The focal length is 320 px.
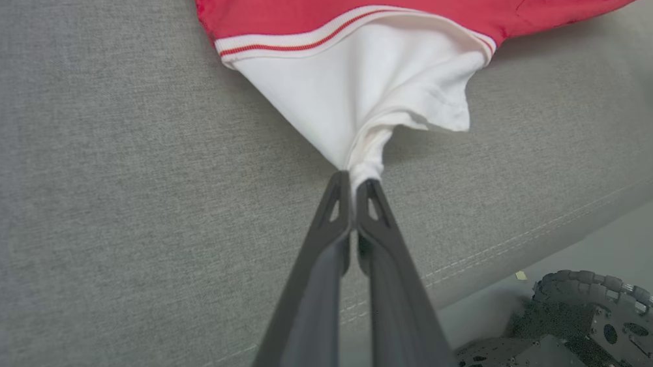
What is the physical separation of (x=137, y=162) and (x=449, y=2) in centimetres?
20.4

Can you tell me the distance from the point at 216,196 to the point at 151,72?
0.073 m

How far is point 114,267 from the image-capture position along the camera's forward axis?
0.143m

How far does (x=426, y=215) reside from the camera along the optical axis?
19.0 cm

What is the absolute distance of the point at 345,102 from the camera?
145 mm

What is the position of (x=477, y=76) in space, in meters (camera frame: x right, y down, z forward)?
(0.110, -0.078, 0.222)

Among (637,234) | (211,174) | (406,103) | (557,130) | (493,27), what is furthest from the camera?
(637,234)

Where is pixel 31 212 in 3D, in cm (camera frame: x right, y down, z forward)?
(-12.5, 1.3, 13.8)

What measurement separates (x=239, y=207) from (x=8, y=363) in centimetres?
10.6

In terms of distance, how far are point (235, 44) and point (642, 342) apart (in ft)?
2.067

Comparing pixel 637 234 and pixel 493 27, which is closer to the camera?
pixel 493 27

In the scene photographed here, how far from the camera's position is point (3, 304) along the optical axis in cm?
13.0

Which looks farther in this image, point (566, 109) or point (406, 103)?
point (566, 109)

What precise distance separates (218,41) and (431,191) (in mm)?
145

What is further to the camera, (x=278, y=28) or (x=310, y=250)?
(x=278, y=28)

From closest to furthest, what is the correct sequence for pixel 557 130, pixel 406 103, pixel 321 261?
pixel 321 261 → pixel 406 103 → pixel 557 130

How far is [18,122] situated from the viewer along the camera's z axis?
0.143m

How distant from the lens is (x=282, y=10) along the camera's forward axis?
0.564ft

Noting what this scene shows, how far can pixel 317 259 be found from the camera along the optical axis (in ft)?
0.240

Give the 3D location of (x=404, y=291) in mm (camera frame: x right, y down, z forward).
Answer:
(16, 22, 65)

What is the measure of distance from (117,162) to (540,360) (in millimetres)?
525

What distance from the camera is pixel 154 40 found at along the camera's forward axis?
0.552 feet

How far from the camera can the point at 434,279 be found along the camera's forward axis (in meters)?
0.182
